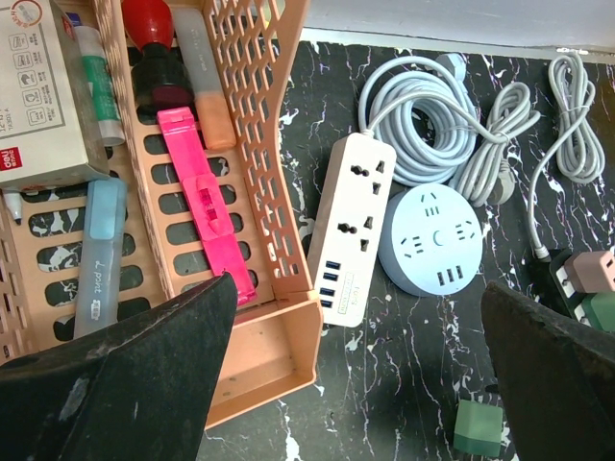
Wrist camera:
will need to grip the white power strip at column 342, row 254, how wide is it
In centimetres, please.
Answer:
Around 5.6 centimetres, I'd say.
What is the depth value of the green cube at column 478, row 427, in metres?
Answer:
Its depth is about 0.388 metres.
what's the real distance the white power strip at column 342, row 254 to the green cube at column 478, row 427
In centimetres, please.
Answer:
I'd say 21.4 centimetres.
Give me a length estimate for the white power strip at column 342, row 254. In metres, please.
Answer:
Best guess, 0.158 metres.
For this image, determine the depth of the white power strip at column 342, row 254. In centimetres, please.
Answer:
It's 33.8 centimetres away.
